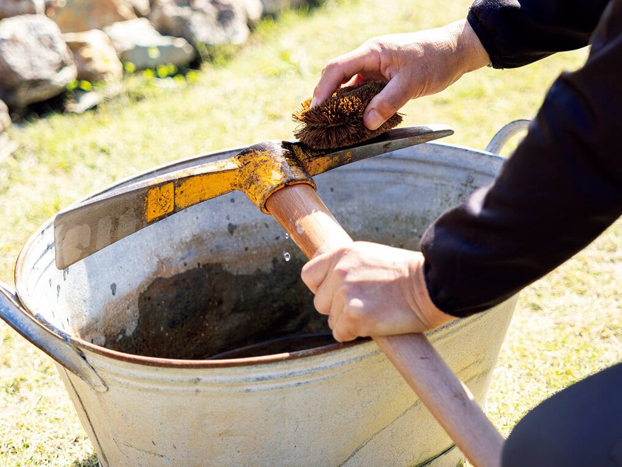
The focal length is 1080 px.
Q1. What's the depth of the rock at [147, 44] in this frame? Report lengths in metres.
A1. About 2.22 metres from the camera.

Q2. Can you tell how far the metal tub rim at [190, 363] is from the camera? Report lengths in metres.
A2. 0.90 metres.

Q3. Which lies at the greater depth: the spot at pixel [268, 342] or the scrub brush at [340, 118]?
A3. Farther: the spot at pixel [268, 342]

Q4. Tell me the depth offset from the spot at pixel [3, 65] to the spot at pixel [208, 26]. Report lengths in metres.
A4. by 0.38 metres

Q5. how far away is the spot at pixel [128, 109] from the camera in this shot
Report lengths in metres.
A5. It's roughly 2.09 metres from the lens.

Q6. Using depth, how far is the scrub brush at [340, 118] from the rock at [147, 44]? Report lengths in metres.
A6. Around 1.25 metres.

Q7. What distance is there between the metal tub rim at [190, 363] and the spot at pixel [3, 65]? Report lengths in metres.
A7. Somewhere around 1.21 metres.

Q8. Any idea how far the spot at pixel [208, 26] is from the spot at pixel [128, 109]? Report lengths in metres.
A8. Straight line: 0.32 metres.

